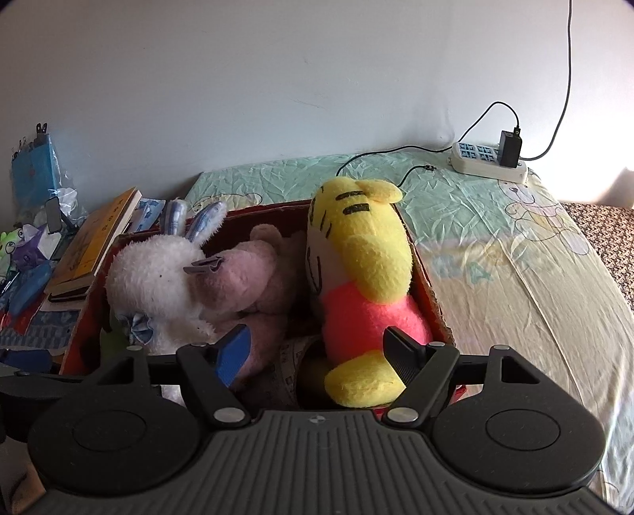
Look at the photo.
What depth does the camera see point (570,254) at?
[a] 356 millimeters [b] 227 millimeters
[a] 356 millimeters
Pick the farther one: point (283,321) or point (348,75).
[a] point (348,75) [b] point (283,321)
[a] point (348,75)
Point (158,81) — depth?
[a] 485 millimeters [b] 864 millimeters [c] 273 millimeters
[a] 485 millimeters
